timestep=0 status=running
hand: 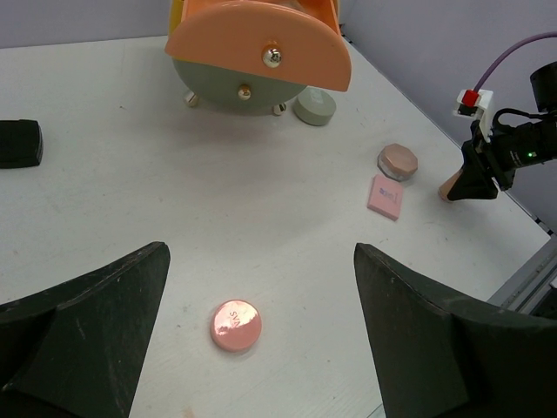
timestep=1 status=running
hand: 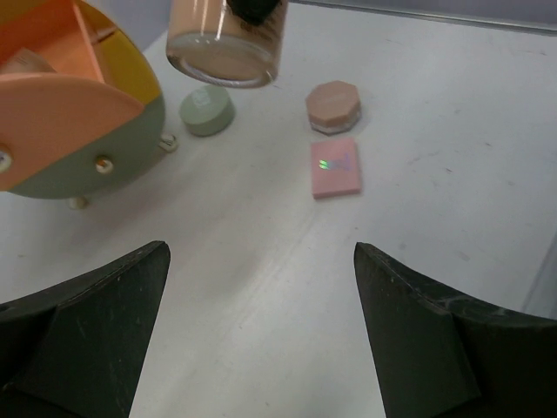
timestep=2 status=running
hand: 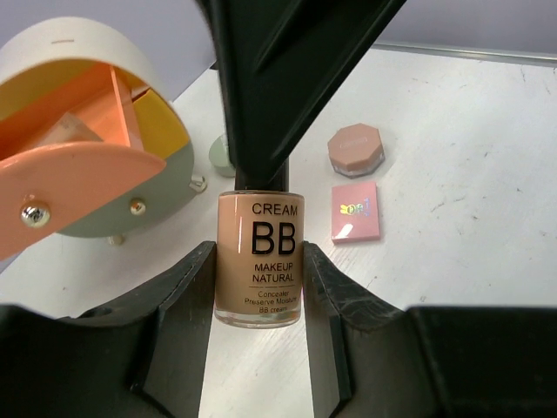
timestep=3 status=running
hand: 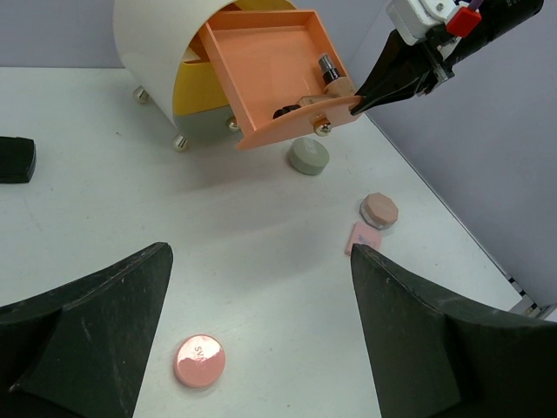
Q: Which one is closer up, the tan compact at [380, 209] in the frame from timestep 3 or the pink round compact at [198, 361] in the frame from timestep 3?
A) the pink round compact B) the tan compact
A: A
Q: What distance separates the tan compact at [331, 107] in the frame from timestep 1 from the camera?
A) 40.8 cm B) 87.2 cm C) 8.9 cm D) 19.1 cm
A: A
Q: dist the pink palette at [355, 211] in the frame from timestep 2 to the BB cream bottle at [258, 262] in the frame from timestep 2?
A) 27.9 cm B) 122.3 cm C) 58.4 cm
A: A
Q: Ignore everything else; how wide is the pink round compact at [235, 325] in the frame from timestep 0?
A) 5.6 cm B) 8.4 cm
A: A
